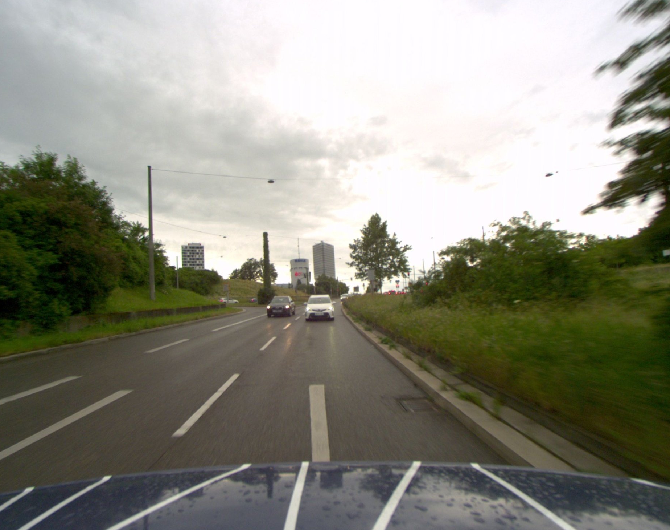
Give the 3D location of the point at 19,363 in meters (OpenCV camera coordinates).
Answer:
(-8.75, 2.64, 7.83)

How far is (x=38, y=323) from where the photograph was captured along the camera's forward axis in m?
11.0

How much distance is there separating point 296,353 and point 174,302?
20.8 meters

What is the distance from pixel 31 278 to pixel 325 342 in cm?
1049

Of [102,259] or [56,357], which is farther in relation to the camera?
[102,259]

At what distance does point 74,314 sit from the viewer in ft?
47.0

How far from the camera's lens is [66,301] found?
1284cm

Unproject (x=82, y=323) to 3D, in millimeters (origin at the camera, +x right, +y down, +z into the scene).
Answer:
(-11445, 2562, 13196)

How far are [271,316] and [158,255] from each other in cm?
1205

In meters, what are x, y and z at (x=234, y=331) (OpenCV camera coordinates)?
(-5.26, 3.27, 15.43)

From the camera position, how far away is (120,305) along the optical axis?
1844cm

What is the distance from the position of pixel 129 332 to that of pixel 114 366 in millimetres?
6842

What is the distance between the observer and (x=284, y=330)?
15.4 m

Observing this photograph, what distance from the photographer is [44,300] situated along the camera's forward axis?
1113cm

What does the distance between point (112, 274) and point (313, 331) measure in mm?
9584

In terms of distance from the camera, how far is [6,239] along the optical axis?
9371 millimetres

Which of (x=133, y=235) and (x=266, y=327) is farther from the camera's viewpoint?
(x=133, y=235)

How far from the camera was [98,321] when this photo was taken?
46.6 ft

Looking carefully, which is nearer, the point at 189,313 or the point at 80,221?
the point at 80,221

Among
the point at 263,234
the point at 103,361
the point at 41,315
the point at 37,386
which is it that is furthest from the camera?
the point at 263,234

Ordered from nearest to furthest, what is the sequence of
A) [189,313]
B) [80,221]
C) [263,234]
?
[80,221] → [189,313] → [263,234]

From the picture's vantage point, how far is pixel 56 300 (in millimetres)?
12172

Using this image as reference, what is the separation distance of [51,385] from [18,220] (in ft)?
30.1
